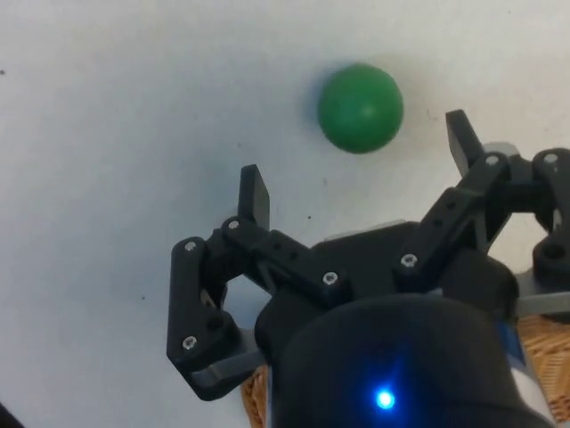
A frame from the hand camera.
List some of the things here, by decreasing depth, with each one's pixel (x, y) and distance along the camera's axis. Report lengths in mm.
- brown wicker basket: [547, 342], 328 mm
- green ball: [361, 110], 252 mm

